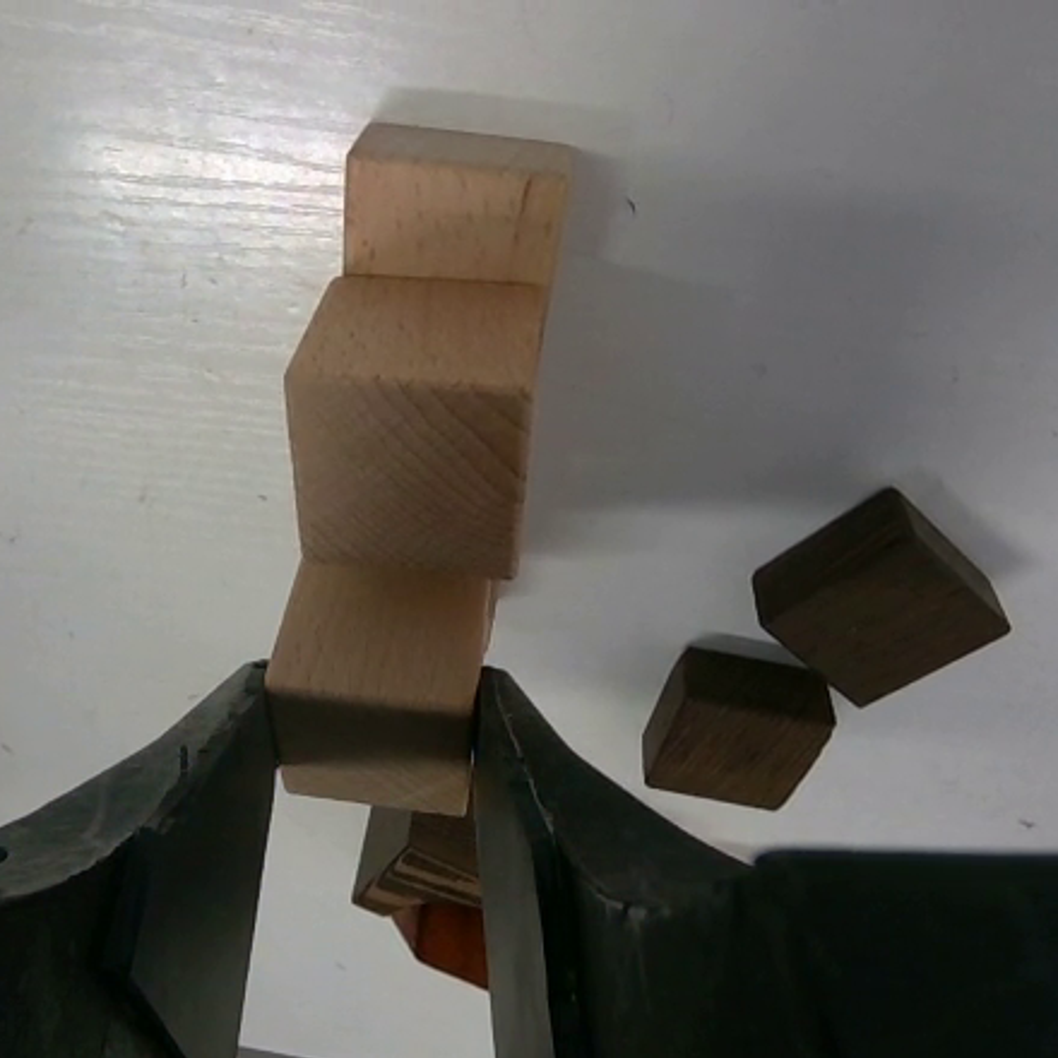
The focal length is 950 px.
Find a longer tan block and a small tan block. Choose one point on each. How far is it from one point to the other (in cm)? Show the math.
Longer tan block: at (407, 383), depth ≈ 11.1 cm
Small tan block: at (455, 205), depth ≈ 12.6 cm
Difference across the image ≈ 2.8 cm
Depth difference = 12.6 - 11.1 = 1.5 cm
Straight-line distance = sqrt(difference across the image^2 + depth difference^2) = sqrt(2.8^2 + 1.5^2) = 3.2 cm
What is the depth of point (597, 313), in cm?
14.9
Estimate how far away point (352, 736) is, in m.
0.137
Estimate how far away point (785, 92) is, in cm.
12.5
